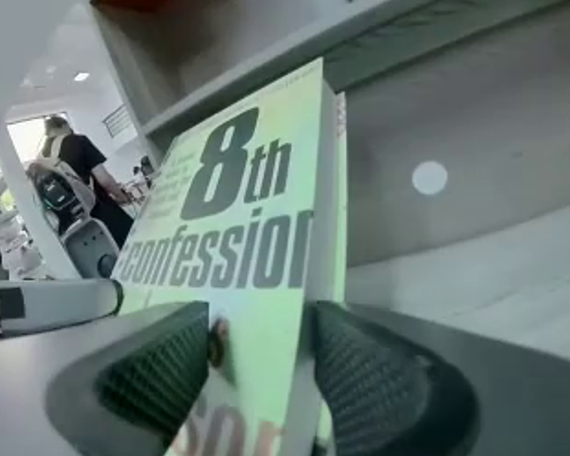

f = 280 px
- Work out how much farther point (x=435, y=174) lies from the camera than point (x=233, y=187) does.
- 229 mm.
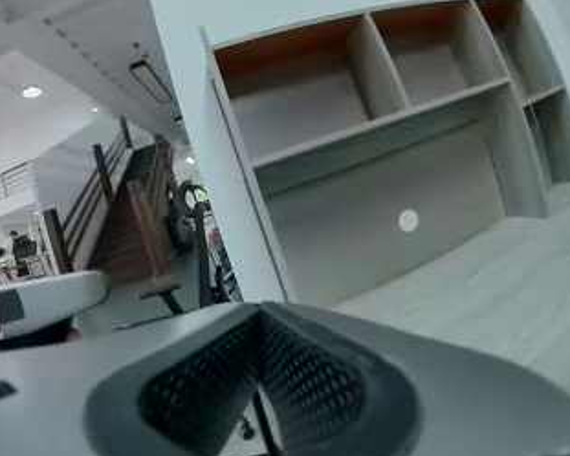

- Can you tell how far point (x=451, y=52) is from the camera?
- 575 mm.
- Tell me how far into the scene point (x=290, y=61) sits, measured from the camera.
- 527 mm.
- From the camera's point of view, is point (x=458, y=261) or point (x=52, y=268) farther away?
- Point (x=52, y=268).
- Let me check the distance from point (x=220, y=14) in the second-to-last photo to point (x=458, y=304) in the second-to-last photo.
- 513 mm.
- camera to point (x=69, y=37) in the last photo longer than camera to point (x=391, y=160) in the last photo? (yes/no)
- Yes.
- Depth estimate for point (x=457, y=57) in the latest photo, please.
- 570 mm.
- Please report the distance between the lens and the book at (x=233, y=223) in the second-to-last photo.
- 132 mm.
